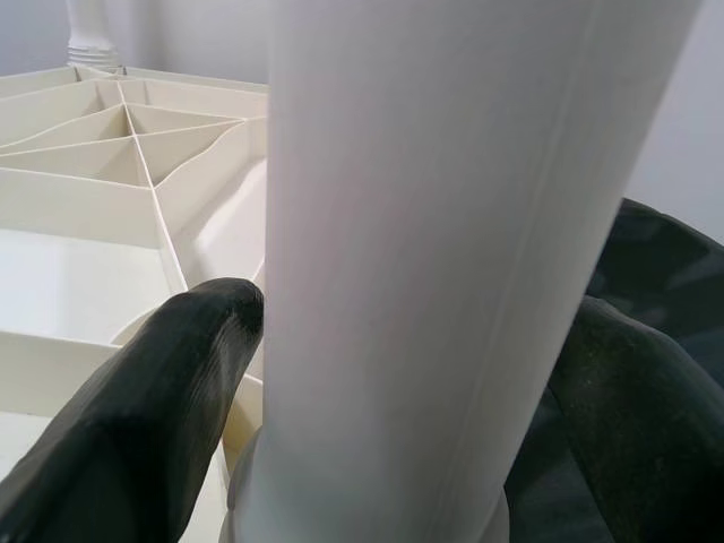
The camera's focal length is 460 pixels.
### From the camera, how far is the surface at x=251, y=335?
3.4 inches.

### Find out if the surface at x=106, y=80 is farther than 30 inches from the camera
Answer yes or no.
No.

### Can you measure the surface at x=9, y=132 to the surface at x=106, y=80?
4.2 inches.

### what depth is the surface at x=37, y=289 at
8.0 inches.

### Between the surface at x=253, y=475 and the surface at x=9, y=132, which is further from where the shot was taken?
The surface at x=9, y=132.

### Camera-to-surface at x=677, y=388 range?
2.4 inches.

### Could you estimate how far the surface at x=466, y=470 is from the camera?
2.5 inches.

